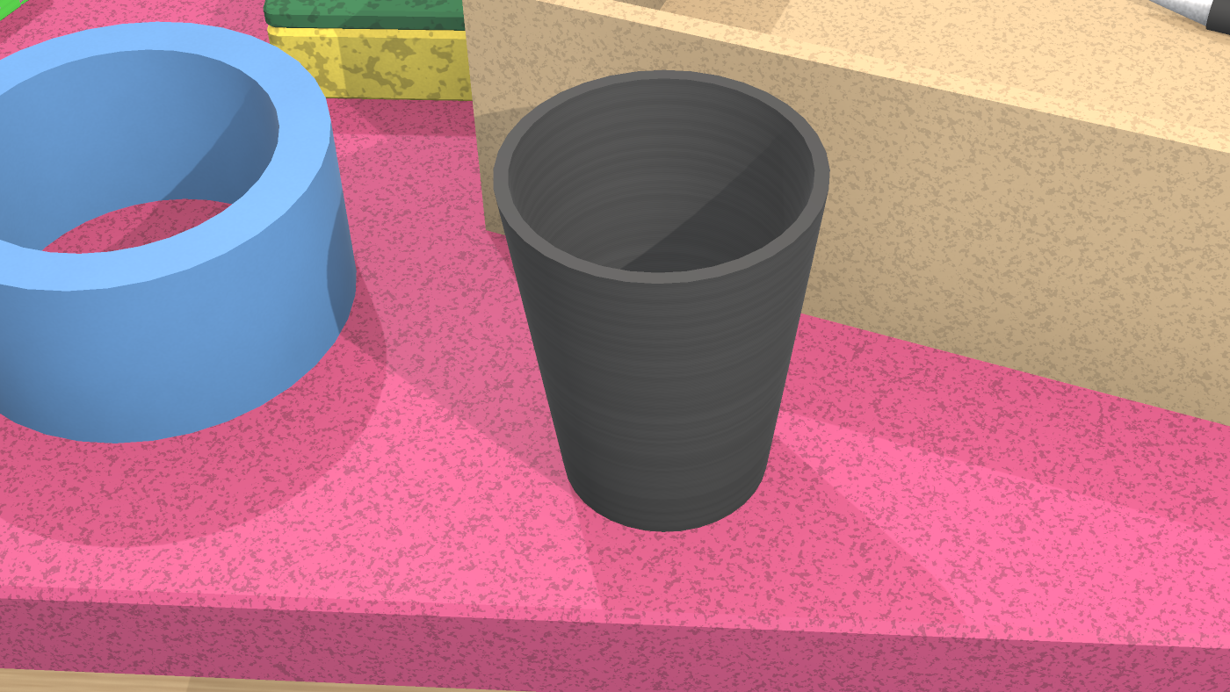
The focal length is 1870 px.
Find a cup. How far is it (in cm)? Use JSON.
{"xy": [662, 343], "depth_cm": 35.8}
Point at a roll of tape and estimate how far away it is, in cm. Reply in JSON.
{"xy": [191, 291], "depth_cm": 40.7}
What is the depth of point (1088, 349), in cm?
42.8
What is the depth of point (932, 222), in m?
0.422
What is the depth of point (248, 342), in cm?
42.6
